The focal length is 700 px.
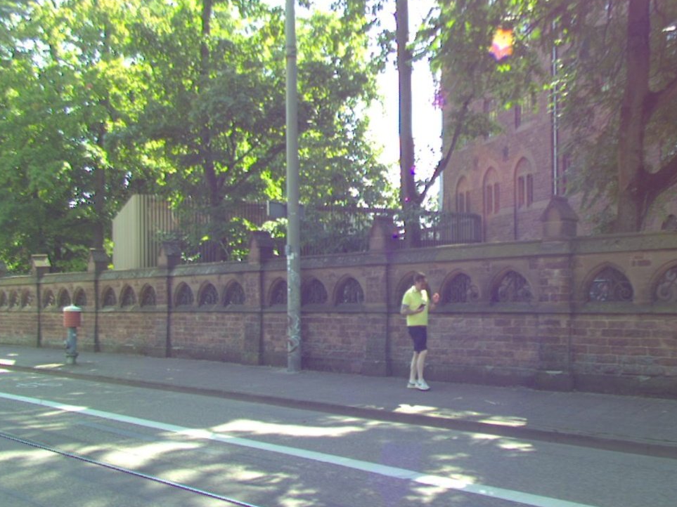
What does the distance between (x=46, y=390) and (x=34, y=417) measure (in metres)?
3.29

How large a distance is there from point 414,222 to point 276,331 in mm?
3764

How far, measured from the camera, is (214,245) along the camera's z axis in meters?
22.1

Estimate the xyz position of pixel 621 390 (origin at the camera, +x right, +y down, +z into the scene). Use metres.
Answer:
(3.97, 1.86, 9.59)

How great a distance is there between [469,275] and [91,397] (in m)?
6.61

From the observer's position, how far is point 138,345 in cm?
1817

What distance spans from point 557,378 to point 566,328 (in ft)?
2.41

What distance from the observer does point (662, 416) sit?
797cm

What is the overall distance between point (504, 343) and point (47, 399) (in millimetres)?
7222

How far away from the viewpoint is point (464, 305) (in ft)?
37.8

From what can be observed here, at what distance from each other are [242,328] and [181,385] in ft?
9.88

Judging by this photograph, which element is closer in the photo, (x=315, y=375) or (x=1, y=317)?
(x=315, y=375)

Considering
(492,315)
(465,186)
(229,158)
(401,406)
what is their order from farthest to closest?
(465,186) → (229,158) → (492,315) → (401,406)

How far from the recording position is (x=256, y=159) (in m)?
20.1

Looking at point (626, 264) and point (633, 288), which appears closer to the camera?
point (626, 264)

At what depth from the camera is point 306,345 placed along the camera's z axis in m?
14.0

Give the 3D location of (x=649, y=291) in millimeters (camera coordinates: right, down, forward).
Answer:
(4295, 513, 9475)

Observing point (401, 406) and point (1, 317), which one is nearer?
point (401, 406)

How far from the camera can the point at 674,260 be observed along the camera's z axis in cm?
934

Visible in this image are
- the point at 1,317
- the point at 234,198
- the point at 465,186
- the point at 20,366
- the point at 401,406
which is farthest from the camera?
the point at 465,186

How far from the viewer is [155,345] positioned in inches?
693

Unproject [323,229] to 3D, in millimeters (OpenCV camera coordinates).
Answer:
(-367, -570, 17547)

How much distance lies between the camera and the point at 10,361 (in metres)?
18.4
